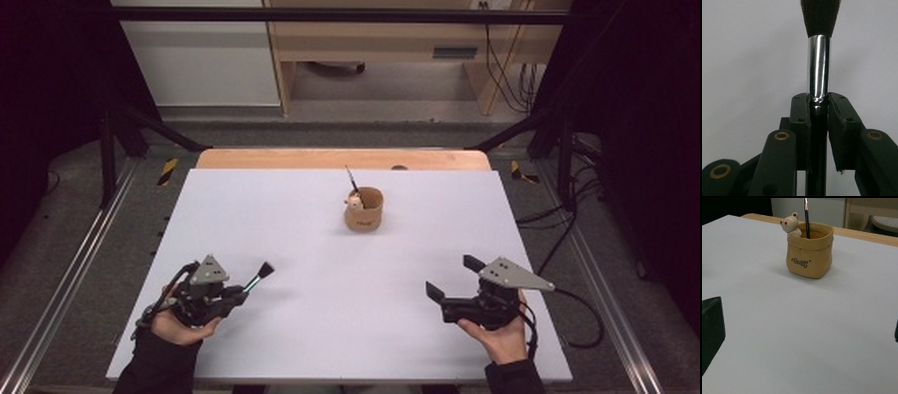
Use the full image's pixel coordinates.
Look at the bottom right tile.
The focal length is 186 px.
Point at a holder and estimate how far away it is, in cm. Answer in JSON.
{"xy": [810, 251], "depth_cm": 29.5}
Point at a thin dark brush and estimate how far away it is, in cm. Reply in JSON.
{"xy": [806, 213], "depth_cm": 33.1}
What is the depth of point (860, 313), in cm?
26.1
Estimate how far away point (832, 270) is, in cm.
34.8
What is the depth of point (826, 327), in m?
0.247
